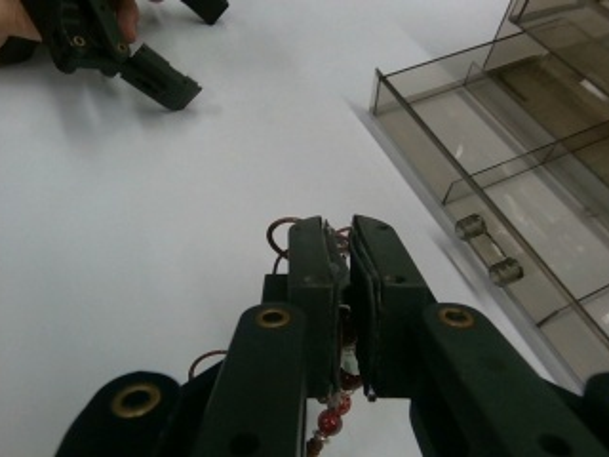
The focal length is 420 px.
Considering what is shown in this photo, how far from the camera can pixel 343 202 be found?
0.217m

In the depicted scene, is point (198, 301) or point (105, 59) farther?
point (105, 59)

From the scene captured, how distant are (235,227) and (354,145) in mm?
85

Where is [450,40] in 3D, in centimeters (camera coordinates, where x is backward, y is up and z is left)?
(-29.6, 13.5, -10.4)

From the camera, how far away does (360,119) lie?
0.251 metres

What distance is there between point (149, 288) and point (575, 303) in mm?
178

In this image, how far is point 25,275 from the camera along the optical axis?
192mm

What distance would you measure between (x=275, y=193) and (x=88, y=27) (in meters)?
0.130

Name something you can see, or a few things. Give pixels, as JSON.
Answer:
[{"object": "smoky clear plastic drawer organiser", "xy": [568, 160]}]

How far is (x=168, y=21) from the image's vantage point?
1.009 feet

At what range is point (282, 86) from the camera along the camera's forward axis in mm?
266

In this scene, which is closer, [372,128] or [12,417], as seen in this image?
[12,417]

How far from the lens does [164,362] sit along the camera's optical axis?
6.73 inches

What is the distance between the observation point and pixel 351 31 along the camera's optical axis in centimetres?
30.1

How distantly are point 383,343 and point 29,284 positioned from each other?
18.1 centimetres

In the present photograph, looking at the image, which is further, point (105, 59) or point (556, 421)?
point (105, 59)

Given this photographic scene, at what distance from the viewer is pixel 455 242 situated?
0.667 ft

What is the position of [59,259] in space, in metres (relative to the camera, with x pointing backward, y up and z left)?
(-0.196, -0.015, 0.117)
